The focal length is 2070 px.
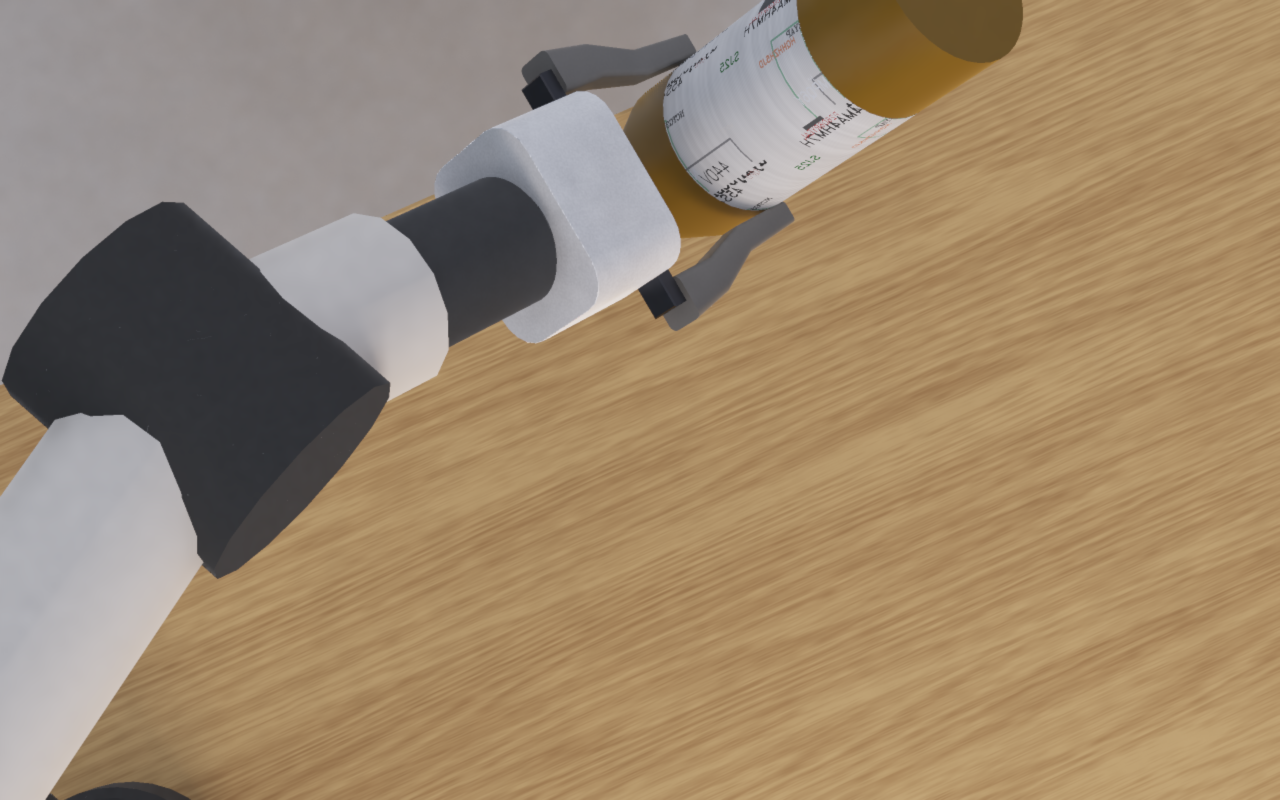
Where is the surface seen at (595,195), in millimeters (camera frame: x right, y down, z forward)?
(-14, -64, 651)

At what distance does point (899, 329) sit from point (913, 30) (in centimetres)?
29.8

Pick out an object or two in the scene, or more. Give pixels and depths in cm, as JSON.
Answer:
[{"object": "bottle", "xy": [802, 96], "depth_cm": 66.6}]

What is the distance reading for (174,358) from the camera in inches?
21.48

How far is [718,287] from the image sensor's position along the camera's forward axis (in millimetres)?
695

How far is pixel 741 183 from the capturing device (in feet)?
2.321

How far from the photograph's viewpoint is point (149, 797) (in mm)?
861

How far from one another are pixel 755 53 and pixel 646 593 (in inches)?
11.88

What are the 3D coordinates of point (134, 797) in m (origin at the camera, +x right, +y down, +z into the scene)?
(-0.210, 0.165, 0.859)

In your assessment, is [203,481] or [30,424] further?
[30,424]

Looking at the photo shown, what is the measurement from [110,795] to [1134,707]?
0.436m

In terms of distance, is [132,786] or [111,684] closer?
[111,684]

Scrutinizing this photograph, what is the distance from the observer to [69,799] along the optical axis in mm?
861

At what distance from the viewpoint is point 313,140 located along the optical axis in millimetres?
1573

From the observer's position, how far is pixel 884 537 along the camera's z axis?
904 millimetres

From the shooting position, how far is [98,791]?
0.861 m

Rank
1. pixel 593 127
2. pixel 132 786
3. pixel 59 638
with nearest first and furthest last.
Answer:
pixel 59 638, pixel 593 127, pixel 132 786

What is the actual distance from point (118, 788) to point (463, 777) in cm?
14.4
